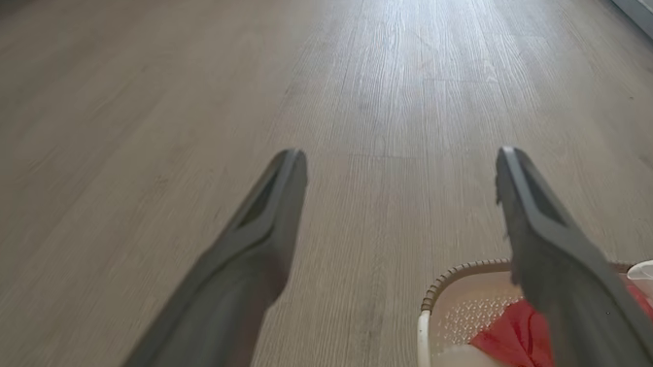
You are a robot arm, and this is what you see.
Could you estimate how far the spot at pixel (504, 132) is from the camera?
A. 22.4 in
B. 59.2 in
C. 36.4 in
C.

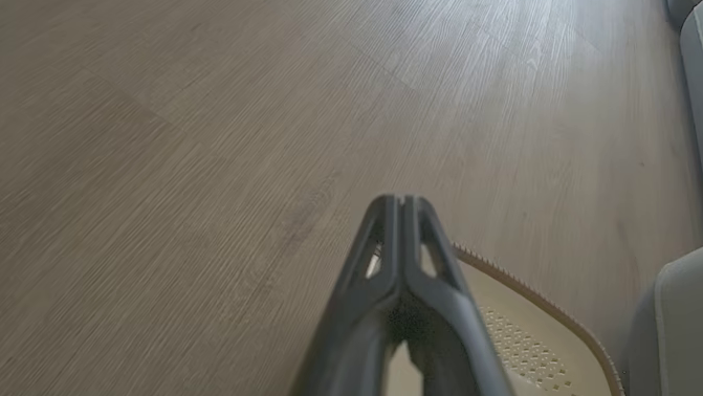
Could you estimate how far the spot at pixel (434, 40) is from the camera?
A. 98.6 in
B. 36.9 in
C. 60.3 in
B.

